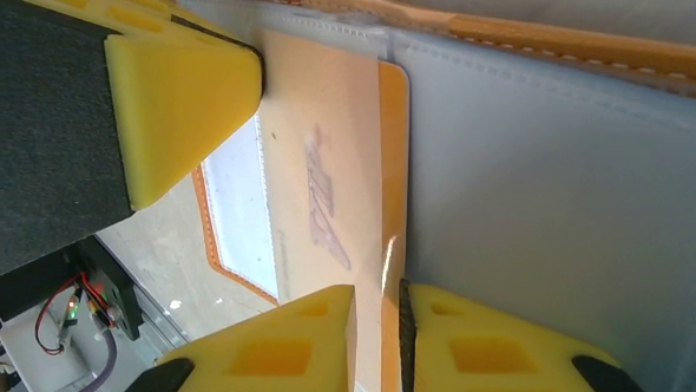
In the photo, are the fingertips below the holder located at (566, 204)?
Yep.

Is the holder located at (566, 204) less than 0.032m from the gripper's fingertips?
Nope.

